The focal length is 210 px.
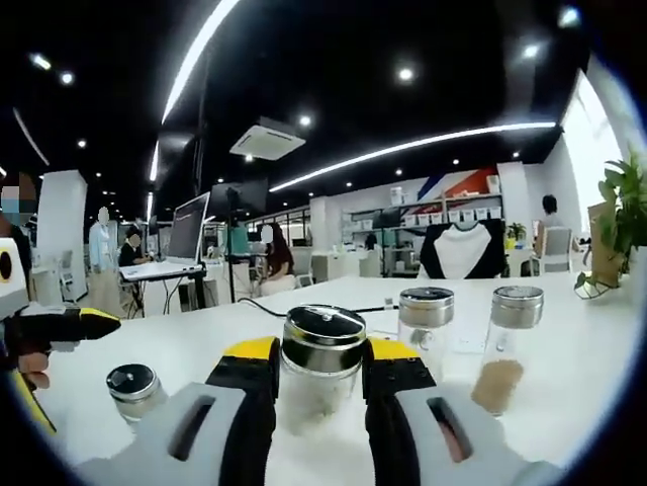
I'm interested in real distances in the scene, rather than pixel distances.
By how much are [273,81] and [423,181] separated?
4.289m

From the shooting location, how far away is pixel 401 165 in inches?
192.29

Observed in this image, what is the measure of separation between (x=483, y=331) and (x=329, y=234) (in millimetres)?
5316

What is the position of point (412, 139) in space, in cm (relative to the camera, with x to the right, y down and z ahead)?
(178.0, -201.9, 353.6)

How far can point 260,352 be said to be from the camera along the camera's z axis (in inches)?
3.35

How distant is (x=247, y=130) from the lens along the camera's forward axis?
2.731m

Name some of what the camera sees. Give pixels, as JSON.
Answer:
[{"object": "tall clear bottle", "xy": [321, 370]}, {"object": "short seasoning bottle", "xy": [134, 390]}]

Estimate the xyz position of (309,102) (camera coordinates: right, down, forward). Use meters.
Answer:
(-0.163, -1.961, 2.526)

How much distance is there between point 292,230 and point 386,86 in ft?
14.303

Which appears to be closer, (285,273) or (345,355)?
(345,355)

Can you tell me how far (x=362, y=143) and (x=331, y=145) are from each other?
61.3cm

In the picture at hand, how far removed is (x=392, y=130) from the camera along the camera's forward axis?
3.264 meters

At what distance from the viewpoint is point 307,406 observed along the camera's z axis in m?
0.095

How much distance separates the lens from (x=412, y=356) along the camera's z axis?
7.9cm

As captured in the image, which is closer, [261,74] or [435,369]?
[435,369]

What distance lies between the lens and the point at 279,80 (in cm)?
200.9

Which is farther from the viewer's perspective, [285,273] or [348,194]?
[348,194]

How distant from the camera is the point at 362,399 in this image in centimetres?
18.6
